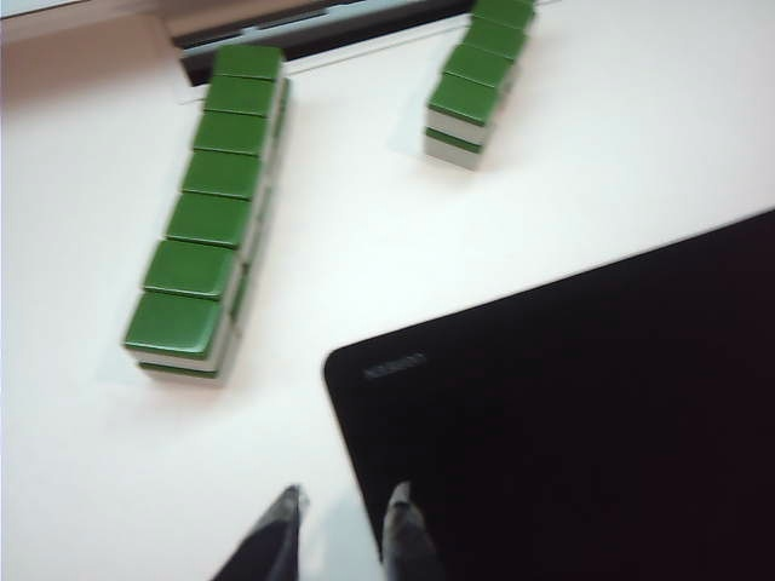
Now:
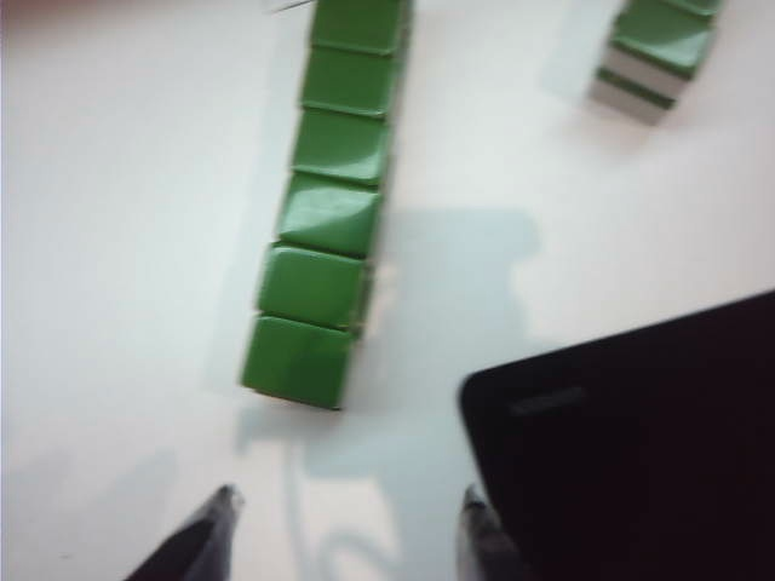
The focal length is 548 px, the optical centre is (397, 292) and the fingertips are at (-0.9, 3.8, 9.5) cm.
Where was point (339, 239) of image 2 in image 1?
[216, 234]
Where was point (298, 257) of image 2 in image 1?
[181, 247]
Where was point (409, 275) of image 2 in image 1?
[283, 280]
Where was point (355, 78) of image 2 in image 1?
[237, 130]
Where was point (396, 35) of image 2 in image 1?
[272, 105]
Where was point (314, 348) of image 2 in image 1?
[190, 312]
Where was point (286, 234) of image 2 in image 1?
[172, 232]
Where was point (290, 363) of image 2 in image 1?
[169, 324]
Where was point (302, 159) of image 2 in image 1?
[190, 184]
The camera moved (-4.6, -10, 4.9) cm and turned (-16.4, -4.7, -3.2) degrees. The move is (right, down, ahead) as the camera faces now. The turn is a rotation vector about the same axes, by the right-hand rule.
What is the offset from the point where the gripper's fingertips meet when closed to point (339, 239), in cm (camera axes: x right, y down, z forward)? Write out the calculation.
Same point in image 1: (216, 234)
Lens distortion: small
Corrected for the turn = (216, 234) rotated by (16.4, 4.7, 3.2) degrees = (261, 60)
Disparity in y = 60 - 239 = -179 px
Pixels from centre = 60 - 292 = -232 px
Depth = (focal length * move down - pixels from centre * move ahead) / disparity = (548 * (-10) - (-232) * 4.9) / (-179) = (-5480 - (-1136.8)) / (-179) = -4343.2 / (-179) = 24.3 cm
Right of the camera = (x - centre x) * depth / focal length = (339 - 397) * 24.3 / 548 = -2.6 cm
Down from the camera = (y - centre y) * depth / focal length = (239 - 292) * 24.3 / 548 = -2.4 cm
Offset = (right, down, depth) - fingertips = (-2.6, -2.4, 24.3) - (-0.9, 3.8, 9.5) = (-1.7, -6.2, 14.8) cm
Between the fingers? no
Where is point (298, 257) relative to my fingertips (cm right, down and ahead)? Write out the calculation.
Same point in image 1: (181, 247)
Lens distortion: small
Corrected for the turn = (181, 247) rotated by (16.4, 4.7, 3.2) degrees = (226, 73)
Disparity in y = 73 - 257 = -184 px
Pixels from centre = 73 - 292 = -219 px
Depth = (focal length * move down - pixels from centre * move ahead) / disparity = (548 * (-10) - (-219) * 4.9) / (-184) = (-5480 - (-1073.1)) / (-184) = -4406.9 / (-184) = 24.0 cm
Right of the camera = (x - centre x) * depth / focal length = (298 - 397) * 24.0 / 548 = -4.3 cm
Down from the camera = (y - centre y) * depth / focal length = (257 - 292) * 24.0 / 548 = -1.5 cm
Offset = (right, down, depth) - fingertips = (-4.3, -1.5, 24.0) - (-0.9, 3.8, 9.5) = (-3.4, -5.3, 14.5) cm
Between the fingers? no
